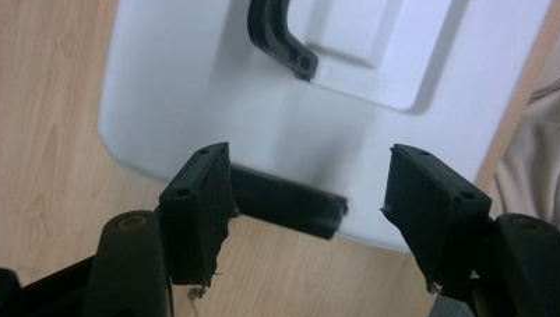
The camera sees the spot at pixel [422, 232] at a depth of 0.084 m.
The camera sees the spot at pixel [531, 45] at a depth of 0.134 m.
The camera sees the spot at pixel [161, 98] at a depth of 0.138 m.
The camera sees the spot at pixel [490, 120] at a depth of 0.138 m.
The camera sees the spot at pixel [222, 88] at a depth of 0.136 m.
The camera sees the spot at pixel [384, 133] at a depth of 0.136 m.
